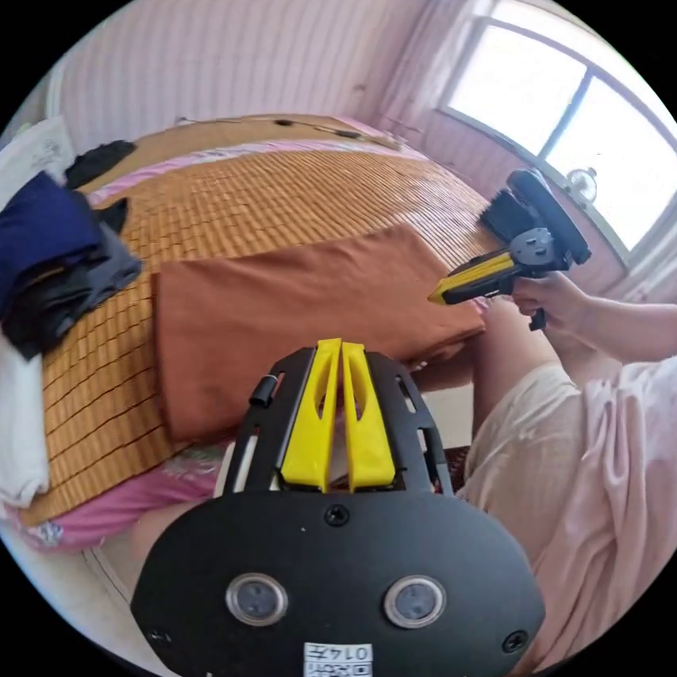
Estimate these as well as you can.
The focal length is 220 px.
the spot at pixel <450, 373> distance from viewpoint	30 in
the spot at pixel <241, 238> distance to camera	20 in
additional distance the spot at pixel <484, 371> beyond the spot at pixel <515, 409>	7 in
